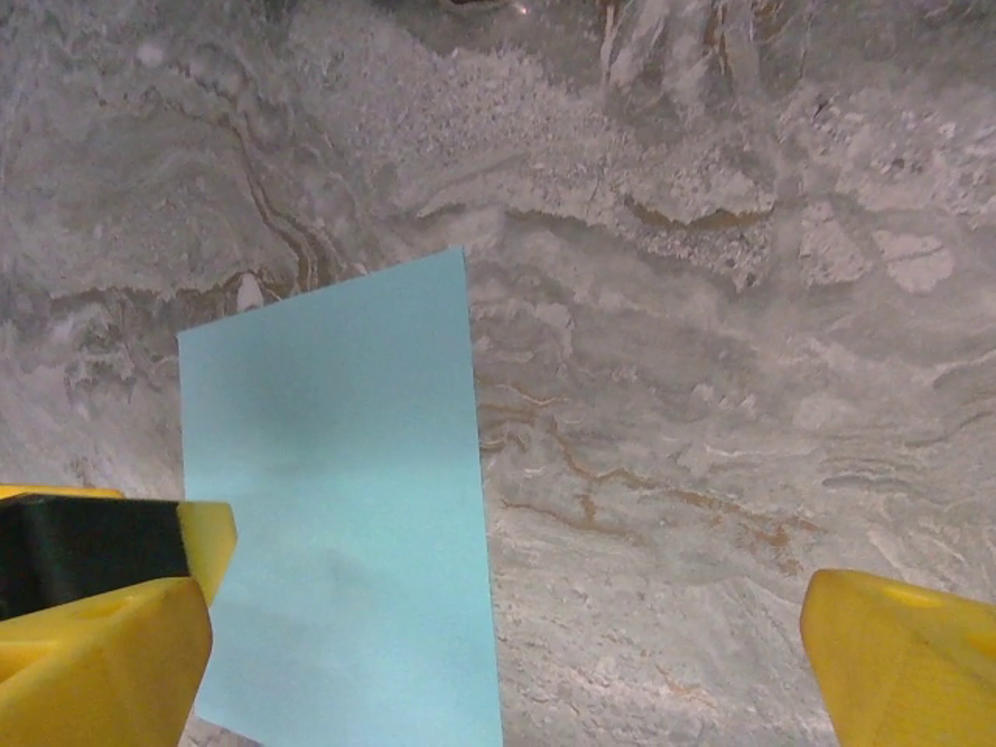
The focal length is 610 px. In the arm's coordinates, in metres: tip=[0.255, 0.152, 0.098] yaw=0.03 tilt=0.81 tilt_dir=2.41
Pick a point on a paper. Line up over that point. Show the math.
Paper: pixel (330, 411)
Where the gripper would land: (697, 525)
Gap right in the picture ≈ -0.147 m
Gap up in the picture ≈ 0.033 m
Picture right, in the arm's axes = (cos(yaw), sin(yaw)) = (cos(0.03), sin(0.03)) = (1.000, 0.030)
Picture up, in the arm's axes = (-sin(yaw), cos(yaw)) = (-0.030, 1.000)
Move = gap right × picture right + gap up × picture up = -0.147 × (1.000, 0.030) + 0.033 × (-0.030, 1.000) = (-0.148, 0.029) m
Goal = tip + move = (0.255, 0.152) + (-0.148, 0.029) = (0.107, 0.181) m
Distance to move = √((-0.148)² + 0.029²) = 0.151 m
Already lined up (within 0.02 m)? 0.151 ≥ 0.02, so no
